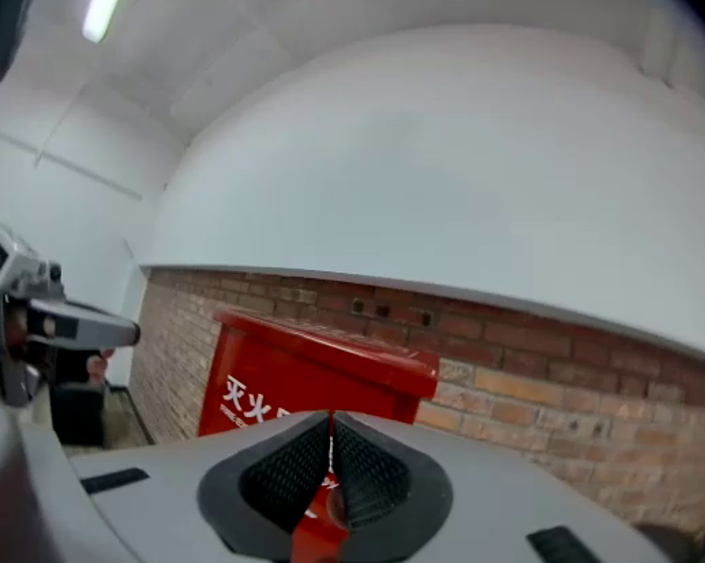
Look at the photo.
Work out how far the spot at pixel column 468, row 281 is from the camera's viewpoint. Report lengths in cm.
38.8
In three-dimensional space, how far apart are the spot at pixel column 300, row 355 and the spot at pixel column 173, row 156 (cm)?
292.3
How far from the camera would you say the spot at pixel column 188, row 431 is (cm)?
72.0
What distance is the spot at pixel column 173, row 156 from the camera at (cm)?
172.7
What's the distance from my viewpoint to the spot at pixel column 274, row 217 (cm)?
67.2
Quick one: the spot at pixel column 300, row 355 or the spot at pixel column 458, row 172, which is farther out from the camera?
spot at pixel column 458, row 172
